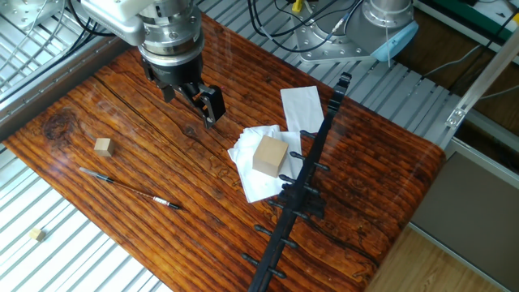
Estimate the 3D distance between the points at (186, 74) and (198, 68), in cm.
2.1
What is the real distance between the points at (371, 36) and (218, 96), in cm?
48.4
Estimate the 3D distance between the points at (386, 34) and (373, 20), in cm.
4.5
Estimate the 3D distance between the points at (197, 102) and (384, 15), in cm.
48.6
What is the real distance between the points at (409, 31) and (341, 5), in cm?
17.2
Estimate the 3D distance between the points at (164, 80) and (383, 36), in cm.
55.3
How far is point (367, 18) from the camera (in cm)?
84.3
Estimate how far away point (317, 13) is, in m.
0.988
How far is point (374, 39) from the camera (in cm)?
87.1
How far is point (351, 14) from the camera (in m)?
0.897
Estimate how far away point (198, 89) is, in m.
0.554
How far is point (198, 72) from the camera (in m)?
0.537
